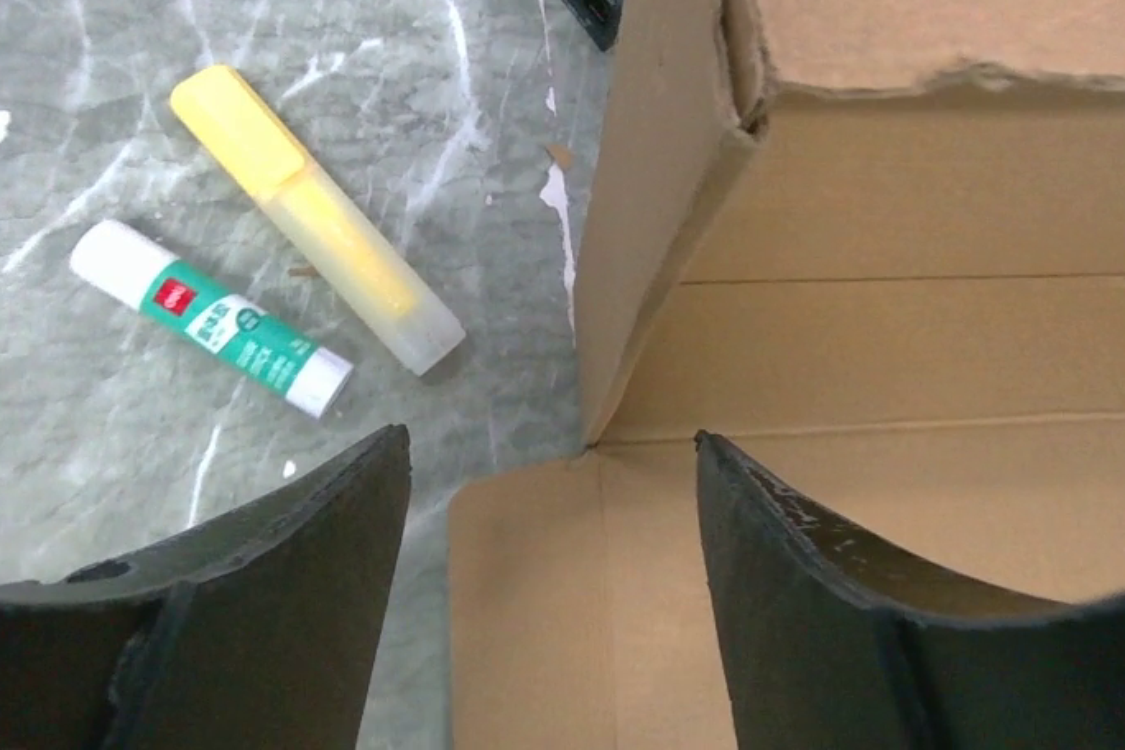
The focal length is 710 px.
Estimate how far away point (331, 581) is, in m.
0.102
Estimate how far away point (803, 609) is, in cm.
7.8
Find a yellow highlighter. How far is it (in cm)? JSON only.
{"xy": [227, 117], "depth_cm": 21.8}
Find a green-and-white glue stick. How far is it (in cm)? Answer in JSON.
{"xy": [120, 260], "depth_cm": 19.9}
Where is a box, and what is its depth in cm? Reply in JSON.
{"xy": [920, 380], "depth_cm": 26.3}
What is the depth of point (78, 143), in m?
0.217
